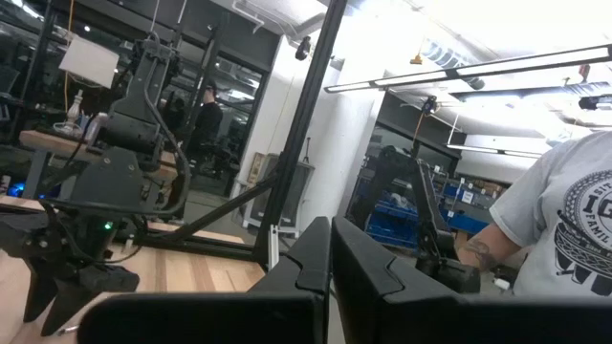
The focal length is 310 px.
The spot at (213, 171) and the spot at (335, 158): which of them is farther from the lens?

The farther one is the spot at (335, 158).

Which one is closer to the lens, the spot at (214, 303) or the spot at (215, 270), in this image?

The spot at (214, 303) is nearer.

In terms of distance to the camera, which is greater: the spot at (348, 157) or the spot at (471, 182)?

The spot at (471, 182).

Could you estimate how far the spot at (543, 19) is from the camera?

The camera is 256cm from the spot at (543, 19).

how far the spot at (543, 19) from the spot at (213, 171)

They're about 297cm apart.

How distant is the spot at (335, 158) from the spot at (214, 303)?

Close to 416cm.

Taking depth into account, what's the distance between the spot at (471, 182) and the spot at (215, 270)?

502cm or so.

